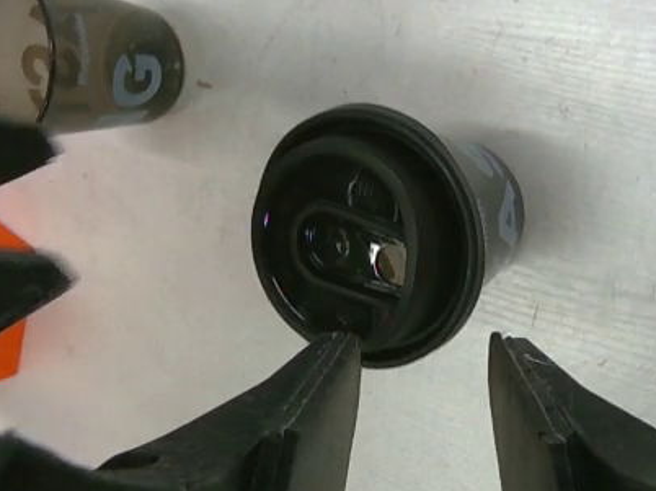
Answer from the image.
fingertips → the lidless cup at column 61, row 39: 23.1 centimetres
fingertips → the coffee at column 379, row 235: 5.5 centimetres
